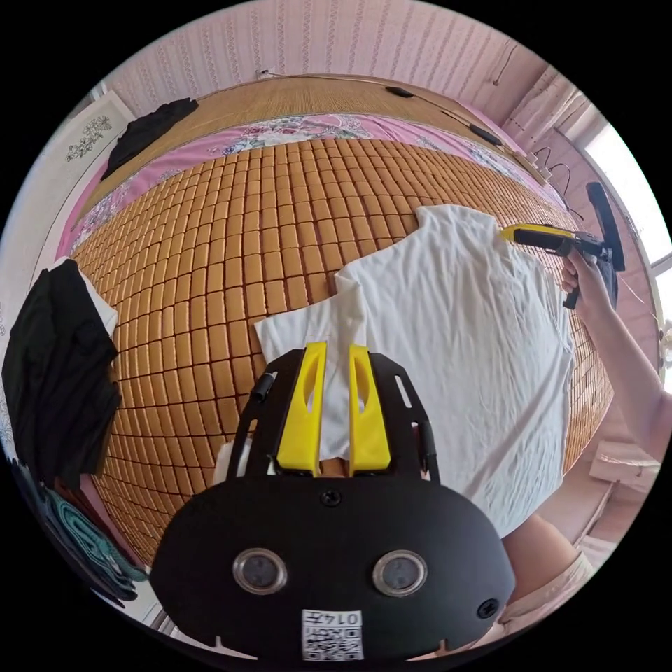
How far do you reckon the white short sleeve near column 463, row 336 is from the bamboo mat near column 232, row 232 in cm? Format: JSON
Answer:
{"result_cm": 33.7}
How far do you reckon point column 302, row 284 is from point column 309, row 430 in cm? Format: JSON
Answer:
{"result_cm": 18.2}
How far do you reckon point column 424, row 269 is from point column 377, row 220 in cm? Format: JSON
Answer:
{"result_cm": 9.5}
How far do you reckon point column 483, row 341 is from point column 264, row 420 in cm? Format: JSON
Answer:
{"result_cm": 28.0}
